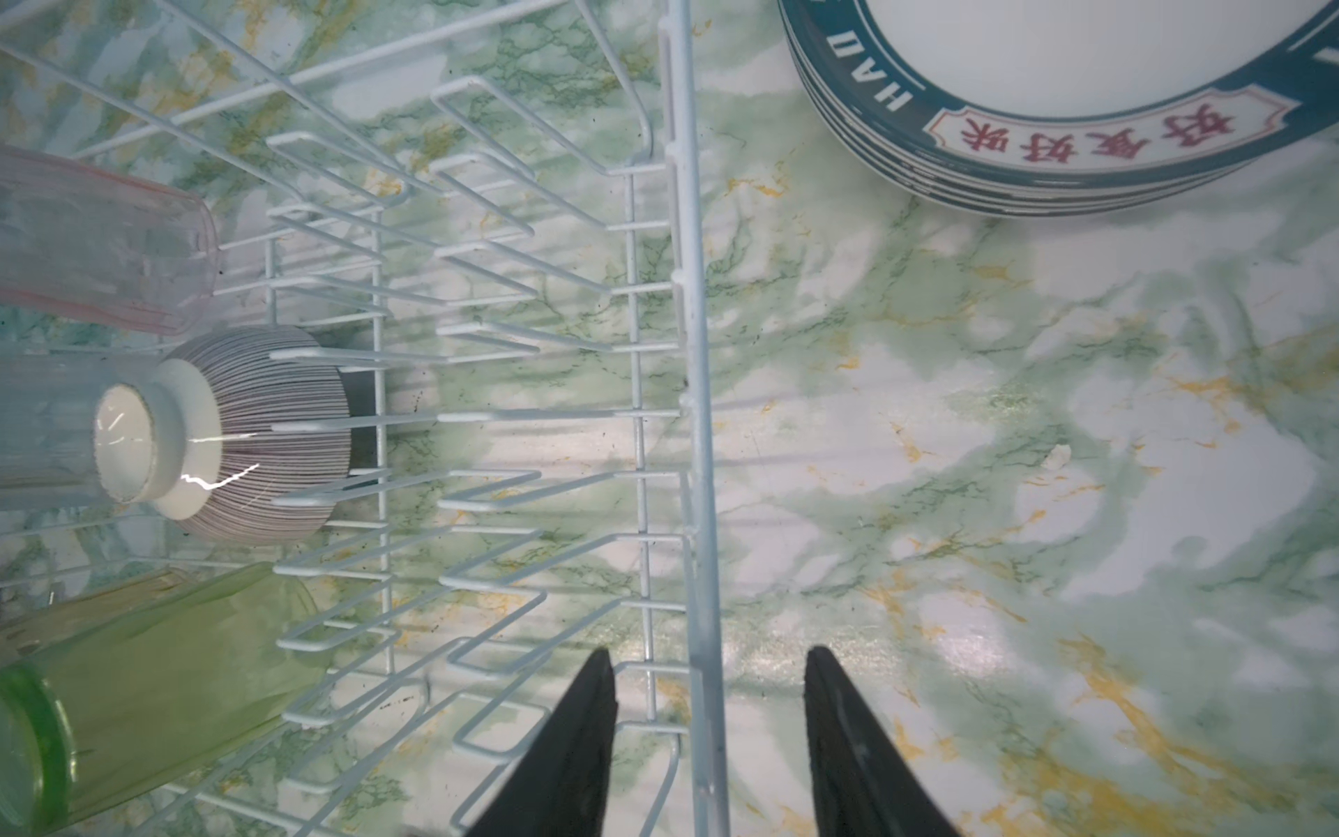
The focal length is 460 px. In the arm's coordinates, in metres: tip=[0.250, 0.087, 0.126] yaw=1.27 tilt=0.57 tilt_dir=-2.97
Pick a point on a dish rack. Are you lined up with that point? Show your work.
Dish rack: pixel (323, 251)
Spot straight below the gripper: (702, 672)
Error right in the image ≈ -0.277 m
Error up in the image ≈ 0.147 m
Image right, in the arm's axes = (cos(yaw), sin(yaw)) = (cos(1.27), sin(1.27)) = (0.296, 0.955)
Image up, in the arm's axes = (-sin(yaw), cos(yaw)) = (-0.955, 0.296)
Move = error right × image right + error up × image up = -0.277 × (0.296, 0.955) + 0.147 × (-0.955, 0.296) = (-0.222, -0.221) m
Target = tip + move = (0.250, 0.087) + (-0.222, -0.221) = (0.028, -0.134) m
Length of the move = √((-0.222)² + (-0.221)²) = 0.313 m
Lined up (within 0.02 m)? 0.313 ≥ 0.02, so no
